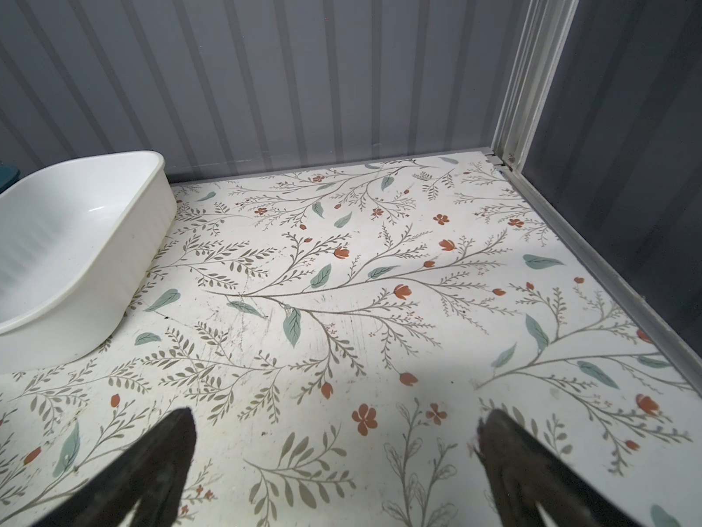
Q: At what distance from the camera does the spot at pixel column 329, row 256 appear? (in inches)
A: 11.8 inches, roughly.
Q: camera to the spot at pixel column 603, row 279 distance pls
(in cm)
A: It's about 26.1 centimeters away.
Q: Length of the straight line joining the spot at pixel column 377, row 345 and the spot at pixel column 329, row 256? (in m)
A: ~0.104 meters
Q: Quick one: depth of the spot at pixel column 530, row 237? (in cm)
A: Somewhere near 30.1 centimeters.
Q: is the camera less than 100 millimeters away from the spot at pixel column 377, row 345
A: Nope
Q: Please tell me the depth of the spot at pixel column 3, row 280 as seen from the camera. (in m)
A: Approximately 0.280 meters.
